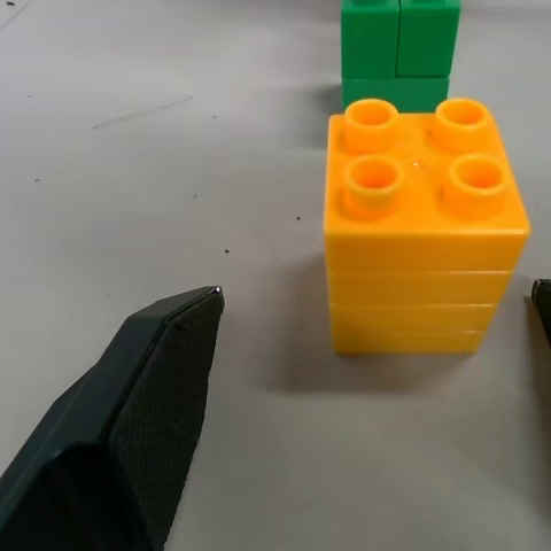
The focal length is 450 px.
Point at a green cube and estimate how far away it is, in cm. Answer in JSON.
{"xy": [427, 29], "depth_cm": 12.1}
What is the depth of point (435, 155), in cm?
8.0
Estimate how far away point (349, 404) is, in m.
0.091
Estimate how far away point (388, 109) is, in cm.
8.3
